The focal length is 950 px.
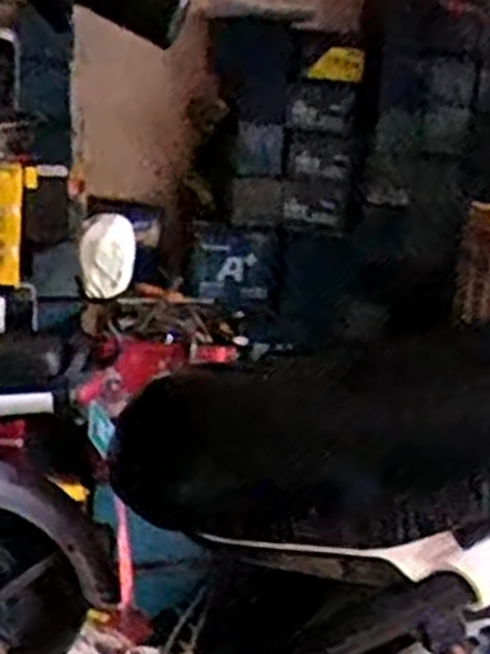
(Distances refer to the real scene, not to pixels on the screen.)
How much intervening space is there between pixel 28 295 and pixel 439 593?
36.75 inches

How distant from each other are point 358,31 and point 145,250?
758 mm

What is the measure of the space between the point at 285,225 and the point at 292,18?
42.9 centimetres

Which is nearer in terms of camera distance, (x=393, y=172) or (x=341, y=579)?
(x=341, y=579)

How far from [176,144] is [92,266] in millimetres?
796

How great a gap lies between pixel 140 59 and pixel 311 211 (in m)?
0.495

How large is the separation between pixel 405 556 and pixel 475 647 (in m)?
0.113

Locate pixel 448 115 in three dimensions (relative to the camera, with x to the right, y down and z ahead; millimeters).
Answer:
(418, -432, 2001)

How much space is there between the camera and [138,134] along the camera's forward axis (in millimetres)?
1968

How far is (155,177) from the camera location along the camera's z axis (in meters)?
1.996

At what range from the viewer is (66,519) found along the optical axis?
139.8 centimetres

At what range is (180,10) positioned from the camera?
0.552 m

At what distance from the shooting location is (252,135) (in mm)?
1999

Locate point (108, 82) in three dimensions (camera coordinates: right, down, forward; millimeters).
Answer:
(-271, -482, 1934)

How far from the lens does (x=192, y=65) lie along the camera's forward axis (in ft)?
6.202

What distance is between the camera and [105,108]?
195.4 cm

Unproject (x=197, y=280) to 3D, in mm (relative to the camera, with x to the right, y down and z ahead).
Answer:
(-99, -95, 2009)

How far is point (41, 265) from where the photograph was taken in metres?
1.619

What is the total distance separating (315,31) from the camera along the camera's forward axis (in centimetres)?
200.9
